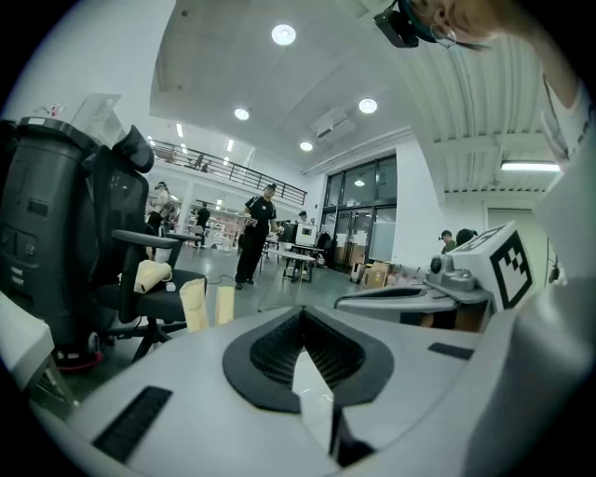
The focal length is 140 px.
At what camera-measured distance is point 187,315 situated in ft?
0.50

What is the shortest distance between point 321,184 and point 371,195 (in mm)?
2460

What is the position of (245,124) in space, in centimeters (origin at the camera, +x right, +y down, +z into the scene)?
(-228.7, -466.5, 470.8)

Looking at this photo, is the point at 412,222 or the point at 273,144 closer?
the point at 412,222

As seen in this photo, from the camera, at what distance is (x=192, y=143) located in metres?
4.64

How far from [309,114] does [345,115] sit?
1.37 metres

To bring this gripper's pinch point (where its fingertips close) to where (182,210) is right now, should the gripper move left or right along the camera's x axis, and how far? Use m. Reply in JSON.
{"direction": "left", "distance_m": 4.192}

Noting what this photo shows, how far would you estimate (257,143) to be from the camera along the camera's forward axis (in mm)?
5593

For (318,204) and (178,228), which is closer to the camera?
(178,228)

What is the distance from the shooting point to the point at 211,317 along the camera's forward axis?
3.527 ft

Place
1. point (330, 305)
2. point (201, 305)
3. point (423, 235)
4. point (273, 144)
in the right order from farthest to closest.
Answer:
point (273, 144) → point (423, 235) → point (330, 305) → point (201, 305)

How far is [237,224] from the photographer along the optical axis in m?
5.85

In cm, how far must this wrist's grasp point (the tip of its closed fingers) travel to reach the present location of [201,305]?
18.4

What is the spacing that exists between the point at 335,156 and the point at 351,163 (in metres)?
0.78

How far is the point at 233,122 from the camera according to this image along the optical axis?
14.782 feet

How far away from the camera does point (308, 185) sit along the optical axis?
706.7cm

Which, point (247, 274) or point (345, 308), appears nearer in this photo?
point (345, 308)

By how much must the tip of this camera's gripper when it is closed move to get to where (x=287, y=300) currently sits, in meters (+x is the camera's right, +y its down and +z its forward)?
(-0.193, 0.844, 1.756)

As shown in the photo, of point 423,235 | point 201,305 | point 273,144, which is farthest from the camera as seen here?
point 273,144

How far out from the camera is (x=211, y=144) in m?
5.09

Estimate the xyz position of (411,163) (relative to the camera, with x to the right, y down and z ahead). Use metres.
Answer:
(3.307, -2.191, 3.289)

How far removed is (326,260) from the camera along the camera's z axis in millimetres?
5758

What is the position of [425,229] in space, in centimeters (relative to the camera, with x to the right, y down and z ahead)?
(316.1, -17.6, 288.7)

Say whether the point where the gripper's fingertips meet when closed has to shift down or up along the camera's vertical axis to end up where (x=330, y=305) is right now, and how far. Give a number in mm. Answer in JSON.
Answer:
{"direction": "down", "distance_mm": 990}

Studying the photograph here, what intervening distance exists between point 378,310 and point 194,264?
3.38 m

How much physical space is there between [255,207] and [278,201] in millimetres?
4203

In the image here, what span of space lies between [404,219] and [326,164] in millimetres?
4265
